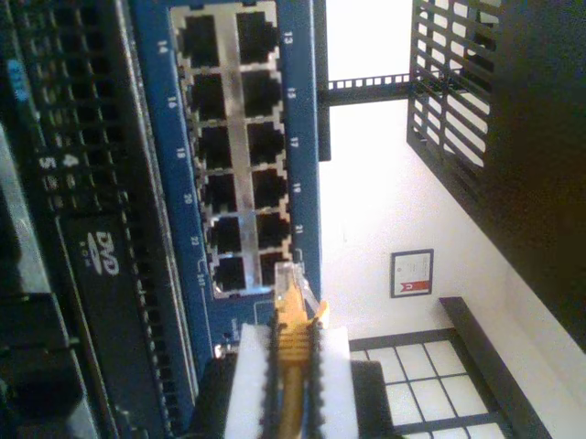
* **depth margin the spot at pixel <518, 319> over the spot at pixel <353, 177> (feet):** 2.5
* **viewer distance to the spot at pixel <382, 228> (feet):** 11.5
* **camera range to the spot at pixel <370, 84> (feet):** 3.0
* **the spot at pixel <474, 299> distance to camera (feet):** 13.6
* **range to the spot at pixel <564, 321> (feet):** 1.1
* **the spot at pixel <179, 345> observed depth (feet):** 0.6
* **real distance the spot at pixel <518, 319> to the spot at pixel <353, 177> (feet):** 5.7
